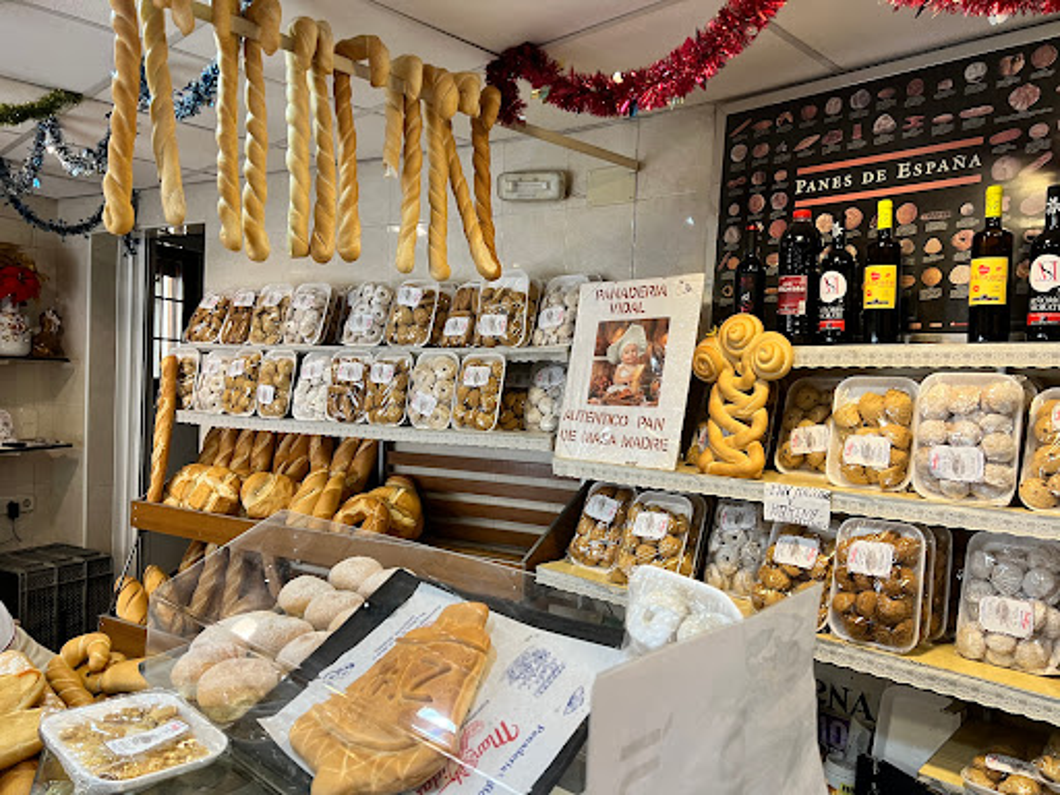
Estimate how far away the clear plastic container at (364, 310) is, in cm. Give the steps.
Endpoints: (372, 281), (361, 347)
Physical span ≈ 29.3 cm
Apparent span = √((372 - 361)² + (347 - 281)²) = 67 px
Focal length ≈ 820 px
Depth = focal length · physical span / apparent span = 820 · 29.3 / 67 = 358.6 cm
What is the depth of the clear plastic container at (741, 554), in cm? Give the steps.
Endpoints: (748, 501), (727, 594)
Physical span ≈ 28.3 cm
Apparent span = √((748 - 727)² + (594 - 501)²) = 95 px
Depth = focal length · physical span / apparent span = 820 · 28.3 / 95 = 244.3 cm
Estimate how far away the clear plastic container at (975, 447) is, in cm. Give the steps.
Endpoints: (968, 372), (968, 503)
Physical span ≈ 31.5 cm
Apparent span = 503 - 372 = 131 px
Depth = focal length · physical span / apparent span = 820 · 31.5 / 131 = 197.2 cm
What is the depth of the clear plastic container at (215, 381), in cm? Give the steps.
Endpoints: (218, 349), (207, 412)
Physical span ≈ 31.5 cm
Apparent span = √((218 - 207)² + (412 - 349)²) = 64 px
Depth = focal length · physical span / apparent span = 820 · 31.5 / 64 = 403.6 cm
